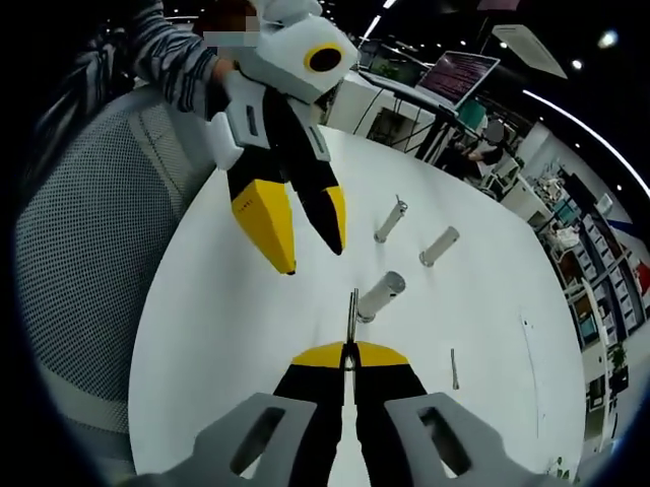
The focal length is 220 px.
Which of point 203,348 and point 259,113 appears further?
point 203,348

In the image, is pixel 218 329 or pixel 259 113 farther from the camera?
pixel 218 329

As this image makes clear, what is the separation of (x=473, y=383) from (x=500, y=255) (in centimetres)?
33.7

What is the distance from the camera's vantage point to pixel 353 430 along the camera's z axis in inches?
5.25

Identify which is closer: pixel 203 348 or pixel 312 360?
pixel 312 360

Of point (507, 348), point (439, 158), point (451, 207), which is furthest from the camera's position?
point (439, 158)

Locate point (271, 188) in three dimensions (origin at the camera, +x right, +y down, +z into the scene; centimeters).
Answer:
(-3.3, -2.9, 9.9)

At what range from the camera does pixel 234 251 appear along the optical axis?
204mm

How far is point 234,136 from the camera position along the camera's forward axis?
0.297ft

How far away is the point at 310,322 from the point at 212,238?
0.135 metres

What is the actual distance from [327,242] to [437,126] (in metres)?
0.753

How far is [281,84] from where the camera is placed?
114 mm

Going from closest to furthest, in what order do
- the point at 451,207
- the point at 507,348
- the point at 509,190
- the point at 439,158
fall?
the point at 507,348, the point at 451,207, the point at 439,158, the point at 509,190

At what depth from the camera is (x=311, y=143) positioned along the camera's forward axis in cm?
14.3

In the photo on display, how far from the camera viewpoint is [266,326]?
0.171m

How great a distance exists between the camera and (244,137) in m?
0.092

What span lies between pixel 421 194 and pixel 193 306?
43.4 centimetres

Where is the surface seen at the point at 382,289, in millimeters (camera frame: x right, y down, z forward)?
(35, 33, 167)

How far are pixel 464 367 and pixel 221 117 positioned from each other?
32.8 cm

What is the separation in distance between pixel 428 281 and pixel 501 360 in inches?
7.28

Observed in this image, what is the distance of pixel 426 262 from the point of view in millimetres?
283

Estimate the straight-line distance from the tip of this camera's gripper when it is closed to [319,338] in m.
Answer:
0.061

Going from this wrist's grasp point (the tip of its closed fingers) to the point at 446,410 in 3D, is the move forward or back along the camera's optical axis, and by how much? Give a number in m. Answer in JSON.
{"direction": "back", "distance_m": 0.081}

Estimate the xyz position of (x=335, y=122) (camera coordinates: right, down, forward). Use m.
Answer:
(-0.026, -1.159, 1.741)

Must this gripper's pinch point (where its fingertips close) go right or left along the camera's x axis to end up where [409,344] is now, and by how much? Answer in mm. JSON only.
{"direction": "right", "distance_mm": 71}

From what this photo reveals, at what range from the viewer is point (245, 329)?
162 mm

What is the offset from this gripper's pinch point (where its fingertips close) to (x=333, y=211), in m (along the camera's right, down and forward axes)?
(-0.007, -0.087, 0.020)
